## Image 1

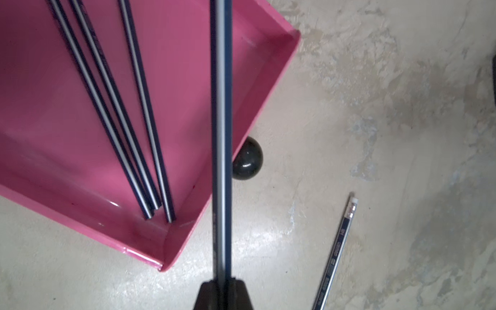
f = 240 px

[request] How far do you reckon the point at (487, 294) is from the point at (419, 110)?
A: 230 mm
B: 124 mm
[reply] A
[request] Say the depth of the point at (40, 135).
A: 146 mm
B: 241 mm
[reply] A
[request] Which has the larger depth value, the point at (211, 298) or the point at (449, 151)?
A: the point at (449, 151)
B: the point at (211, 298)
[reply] A
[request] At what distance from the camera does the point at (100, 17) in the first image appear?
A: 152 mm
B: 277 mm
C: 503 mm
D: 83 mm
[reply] A
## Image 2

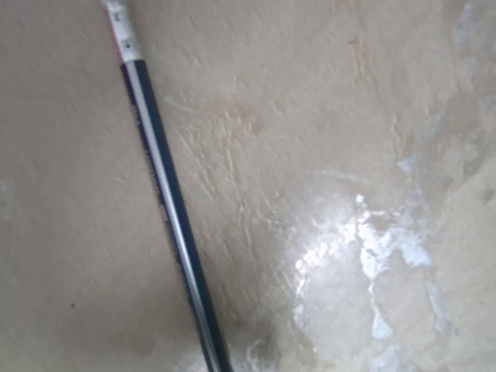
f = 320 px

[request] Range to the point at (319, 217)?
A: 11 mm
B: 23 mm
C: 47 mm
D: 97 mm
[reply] D
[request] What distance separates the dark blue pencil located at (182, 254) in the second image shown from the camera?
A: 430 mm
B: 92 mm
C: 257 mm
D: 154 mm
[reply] B
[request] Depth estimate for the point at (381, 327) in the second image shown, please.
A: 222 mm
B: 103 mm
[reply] B
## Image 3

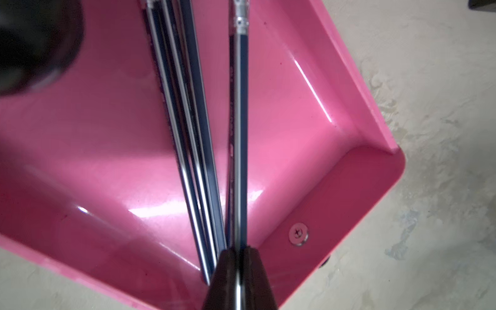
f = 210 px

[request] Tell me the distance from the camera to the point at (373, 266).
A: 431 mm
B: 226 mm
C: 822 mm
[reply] B
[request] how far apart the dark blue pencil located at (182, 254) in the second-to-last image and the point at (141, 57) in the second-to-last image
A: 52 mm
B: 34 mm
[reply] A
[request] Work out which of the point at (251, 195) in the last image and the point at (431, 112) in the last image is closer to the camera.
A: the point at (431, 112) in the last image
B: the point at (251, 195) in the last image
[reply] B
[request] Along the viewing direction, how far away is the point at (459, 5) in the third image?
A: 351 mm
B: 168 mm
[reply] B
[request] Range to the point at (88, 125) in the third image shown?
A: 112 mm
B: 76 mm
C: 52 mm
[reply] A
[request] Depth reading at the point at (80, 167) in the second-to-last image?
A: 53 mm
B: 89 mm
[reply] B
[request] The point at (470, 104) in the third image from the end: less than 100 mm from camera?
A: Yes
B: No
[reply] B
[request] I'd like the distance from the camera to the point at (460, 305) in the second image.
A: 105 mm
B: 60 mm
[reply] A
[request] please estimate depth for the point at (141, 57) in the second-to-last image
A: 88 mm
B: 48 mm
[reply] A
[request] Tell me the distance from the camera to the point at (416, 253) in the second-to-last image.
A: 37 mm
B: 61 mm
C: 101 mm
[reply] C
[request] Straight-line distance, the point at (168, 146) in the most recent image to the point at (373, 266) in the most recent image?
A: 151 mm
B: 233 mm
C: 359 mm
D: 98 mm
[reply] B
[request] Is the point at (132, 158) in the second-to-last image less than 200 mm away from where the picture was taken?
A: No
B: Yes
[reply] B
